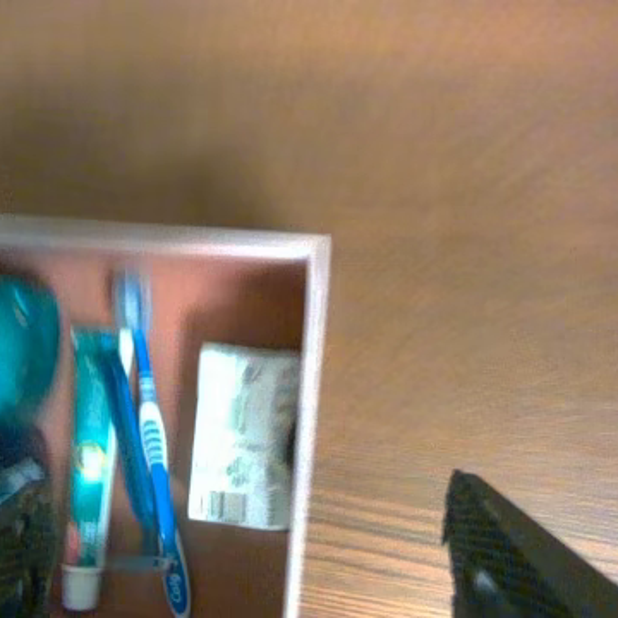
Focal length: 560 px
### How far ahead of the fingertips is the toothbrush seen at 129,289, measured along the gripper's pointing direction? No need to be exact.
The toothbrush seen at 129,289: 22 cm.

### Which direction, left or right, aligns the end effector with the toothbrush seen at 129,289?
Left, that's it.

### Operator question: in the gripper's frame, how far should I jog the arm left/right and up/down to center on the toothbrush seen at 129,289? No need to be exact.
Move the gripper 6 cm left and 5 cm down.

